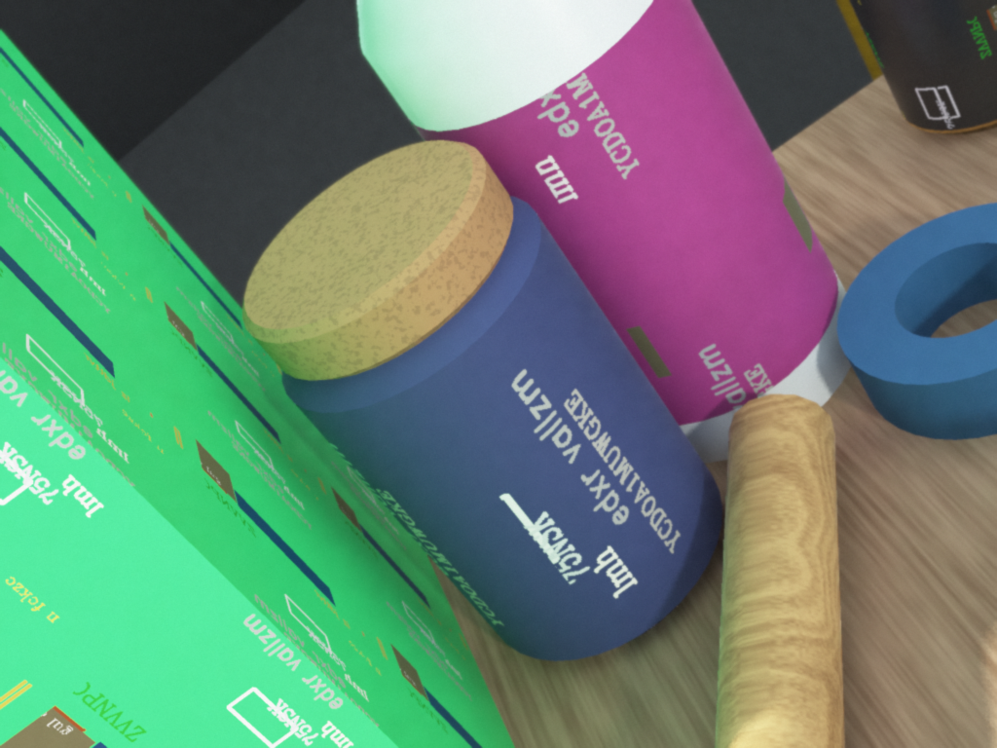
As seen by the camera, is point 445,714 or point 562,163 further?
point 562,163

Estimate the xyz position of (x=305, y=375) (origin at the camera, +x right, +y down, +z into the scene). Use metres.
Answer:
(-0.040, 0.000, 0.285)

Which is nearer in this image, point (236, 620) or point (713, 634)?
point (236, 620)

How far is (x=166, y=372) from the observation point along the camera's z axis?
26.0 centimetres

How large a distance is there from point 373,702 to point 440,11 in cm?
14.1

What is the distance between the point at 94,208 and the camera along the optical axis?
299mm

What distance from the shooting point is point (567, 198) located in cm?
31.0

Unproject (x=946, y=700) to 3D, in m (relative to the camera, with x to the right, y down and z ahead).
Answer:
(0.089, 0.065, 0.275)

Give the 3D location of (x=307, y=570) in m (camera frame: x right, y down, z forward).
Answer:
(-0.036, 0.036, 0.258)

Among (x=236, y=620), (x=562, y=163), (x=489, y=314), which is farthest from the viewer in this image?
(x=562, y=163)

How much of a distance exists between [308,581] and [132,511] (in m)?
0.059

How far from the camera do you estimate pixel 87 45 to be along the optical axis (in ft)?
9.495

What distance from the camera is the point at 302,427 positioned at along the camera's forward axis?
0.351 m

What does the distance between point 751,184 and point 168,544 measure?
0.581 feet

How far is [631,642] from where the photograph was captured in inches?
13.04

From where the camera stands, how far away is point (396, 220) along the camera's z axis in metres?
0.287

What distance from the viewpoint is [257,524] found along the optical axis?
247 millimetres

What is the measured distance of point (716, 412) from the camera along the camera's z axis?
1.142 ft

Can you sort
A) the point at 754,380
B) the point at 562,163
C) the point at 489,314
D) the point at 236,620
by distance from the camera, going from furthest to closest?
the point at 754,380 → the point at 562,163 → the point at 489,314 → the point at 236,620

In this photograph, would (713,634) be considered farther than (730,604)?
Yes

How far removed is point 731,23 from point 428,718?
176.9 cm

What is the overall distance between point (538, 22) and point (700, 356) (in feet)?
0.310

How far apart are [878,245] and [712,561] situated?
0.363 ft
